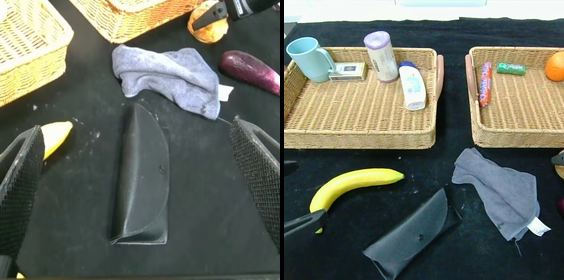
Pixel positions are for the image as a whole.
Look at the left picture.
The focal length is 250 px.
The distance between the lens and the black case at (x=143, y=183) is twenty-nine centimetres.
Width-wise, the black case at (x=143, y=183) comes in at six centimetres.
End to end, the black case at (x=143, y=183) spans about seventeen centimetres.
